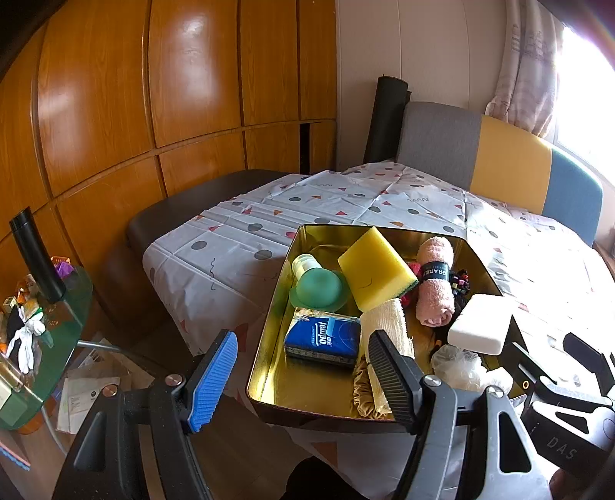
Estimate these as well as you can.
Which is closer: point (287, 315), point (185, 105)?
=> Point (287, 315) is closer to the camera.
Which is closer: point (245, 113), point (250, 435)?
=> Point (250, 435) is closer to the camera.
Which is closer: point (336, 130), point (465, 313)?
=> Point (465, 313) is closer to the camera.
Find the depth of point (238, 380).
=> 22.7 cm from the camera.
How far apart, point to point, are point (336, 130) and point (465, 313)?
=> The distance is about 150.1 cm.
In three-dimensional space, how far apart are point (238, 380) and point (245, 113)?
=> The distance is about 97.6 cm.
